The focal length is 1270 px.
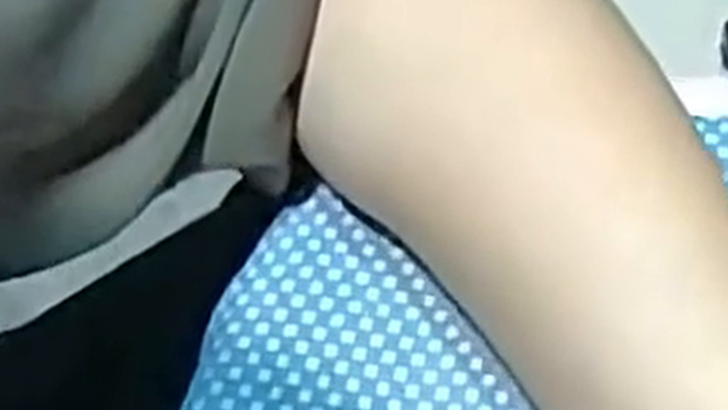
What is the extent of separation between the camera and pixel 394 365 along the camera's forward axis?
0.29 meters

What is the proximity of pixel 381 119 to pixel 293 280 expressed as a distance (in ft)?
0.20

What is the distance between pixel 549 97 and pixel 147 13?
0.09m

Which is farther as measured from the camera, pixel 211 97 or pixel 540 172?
pixel 211 97

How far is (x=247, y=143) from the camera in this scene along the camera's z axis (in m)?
0.29

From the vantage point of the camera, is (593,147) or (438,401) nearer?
(593,147)

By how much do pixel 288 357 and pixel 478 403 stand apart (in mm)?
45

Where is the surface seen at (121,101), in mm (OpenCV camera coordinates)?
(-51, -22, 270)

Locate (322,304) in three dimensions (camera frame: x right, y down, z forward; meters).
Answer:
(-0.010, 0.024, 0.304)

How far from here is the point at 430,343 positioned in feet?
0.97

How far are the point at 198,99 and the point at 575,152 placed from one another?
0.271 feet

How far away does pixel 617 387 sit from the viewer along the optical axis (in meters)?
0.22

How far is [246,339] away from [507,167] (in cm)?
8.4

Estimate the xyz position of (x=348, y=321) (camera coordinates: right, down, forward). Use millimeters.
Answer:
(-3, 27, 301)

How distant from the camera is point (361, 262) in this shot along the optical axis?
0.31 m

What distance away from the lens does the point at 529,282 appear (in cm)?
24.3

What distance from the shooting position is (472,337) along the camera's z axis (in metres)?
0.29

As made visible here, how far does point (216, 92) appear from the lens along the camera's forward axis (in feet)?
0.91

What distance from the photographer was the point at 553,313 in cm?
23.9

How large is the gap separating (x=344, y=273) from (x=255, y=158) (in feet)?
0.13

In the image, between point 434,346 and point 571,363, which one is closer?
point 571,363
